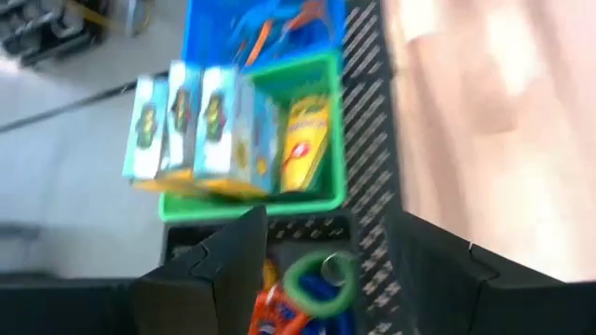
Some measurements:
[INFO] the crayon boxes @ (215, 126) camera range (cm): 17.4
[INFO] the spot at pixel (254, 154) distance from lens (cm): 19.4
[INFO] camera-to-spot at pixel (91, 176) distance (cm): 194.9
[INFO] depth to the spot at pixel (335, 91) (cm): 20.6
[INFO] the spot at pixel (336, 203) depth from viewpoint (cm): 18.4
